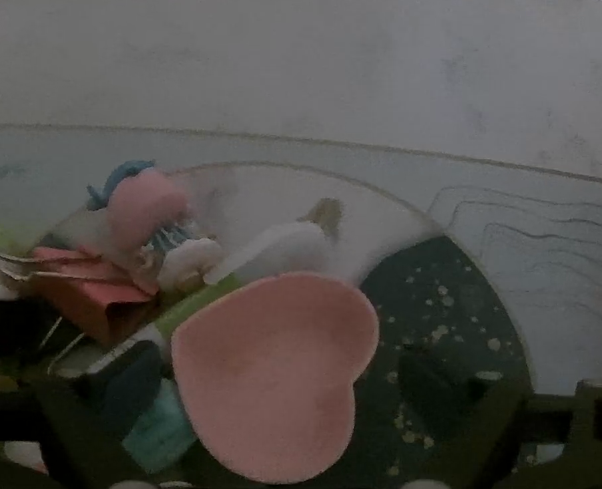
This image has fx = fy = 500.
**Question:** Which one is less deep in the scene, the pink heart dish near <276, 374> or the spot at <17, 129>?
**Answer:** The pink heart dish near <276, 374>.

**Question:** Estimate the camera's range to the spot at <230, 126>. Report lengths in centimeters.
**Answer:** About 26.7 centimeters.

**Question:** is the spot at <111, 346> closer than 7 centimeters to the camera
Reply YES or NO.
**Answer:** NO.

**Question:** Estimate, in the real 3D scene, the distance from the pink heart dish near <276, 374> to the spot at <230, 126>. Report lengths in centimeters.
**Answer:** About 16.3 centimeters.

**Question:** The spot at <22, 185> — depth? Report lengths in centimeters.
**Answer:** About 24.8 centimeters.

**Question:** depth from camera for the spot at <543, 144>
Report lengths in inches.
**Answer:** About 9.9 inches.

